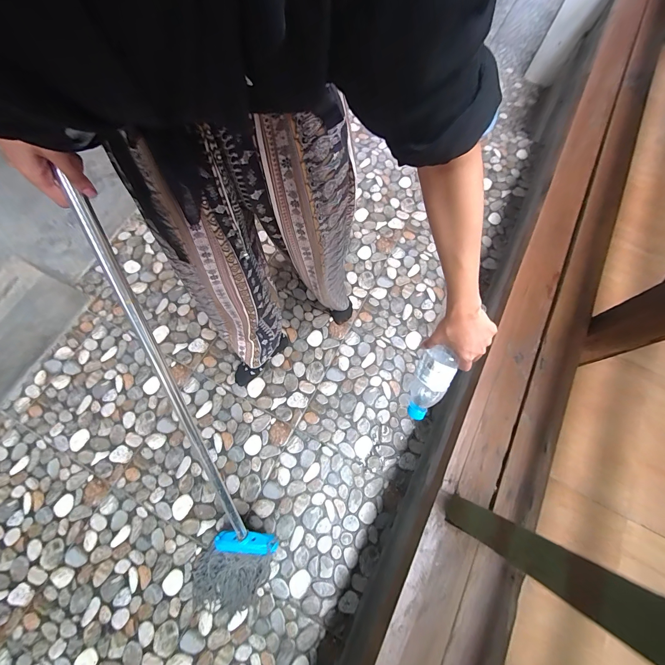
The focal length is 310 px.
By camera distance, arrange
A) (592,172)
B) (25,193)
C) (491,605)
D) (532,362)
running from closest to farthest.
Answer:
(491,605) → (532,362) → (25,193) → (592,172)

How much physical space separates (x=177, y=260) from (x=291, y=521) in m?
0.764

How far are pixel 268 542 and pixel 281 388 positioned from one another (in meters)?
0.431

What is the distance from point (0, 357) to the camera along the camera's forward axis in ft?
2.950

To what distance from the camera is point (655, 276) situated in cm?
109.7

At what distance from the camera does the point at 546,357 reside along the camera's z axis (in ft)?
2.533

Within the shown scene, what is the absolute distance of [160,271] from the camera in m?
1.158

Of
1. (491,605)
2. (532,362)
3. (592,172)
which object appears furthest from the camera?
(592,172)

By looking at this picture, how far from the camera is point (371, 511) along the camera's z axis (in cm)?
89.6

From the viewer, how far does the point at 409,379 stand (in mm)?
1029

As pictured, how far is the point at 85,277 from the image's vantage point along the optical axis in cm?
113.8

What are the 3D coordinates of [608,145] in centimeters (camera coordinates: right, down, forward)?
(92.8, -62.8, 103.3)

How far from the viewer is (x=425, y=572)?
1.991 ft

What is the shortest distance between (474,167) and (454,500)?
603 millimetres

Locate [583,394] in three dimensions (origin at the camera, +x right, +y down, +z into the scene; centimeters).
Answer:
(81.9, 20.2, 100.4)

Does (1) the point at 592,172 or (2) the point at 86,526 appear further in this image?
(1) the point at 592,172

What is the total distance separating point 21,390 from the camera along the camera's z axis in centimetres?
101.0

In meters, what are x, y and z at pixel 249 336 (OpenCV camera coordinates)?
(-0.250, 0.012, 0.926)

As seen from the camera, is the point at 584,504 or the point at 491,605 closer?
the point at 491,605

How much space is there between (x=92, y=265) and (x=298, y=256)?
38.31 inches

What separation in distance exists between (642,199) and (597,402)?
0.867 meters

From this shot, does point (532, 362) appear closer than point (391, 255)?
Yes

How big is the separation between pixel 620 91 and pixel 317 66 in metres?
1.545
